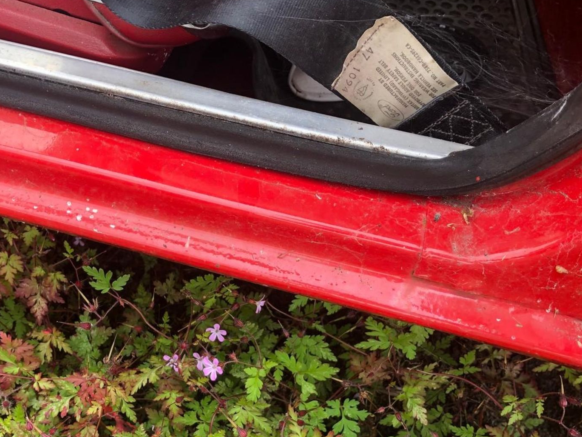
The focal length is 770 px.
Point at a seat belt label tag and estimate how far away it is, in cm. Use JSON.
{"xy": [390, 74], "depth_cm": 42.1}
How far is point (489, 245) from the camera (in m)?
0.37
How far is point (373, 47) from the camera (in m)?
0.41
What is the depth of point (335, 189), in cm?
38.4
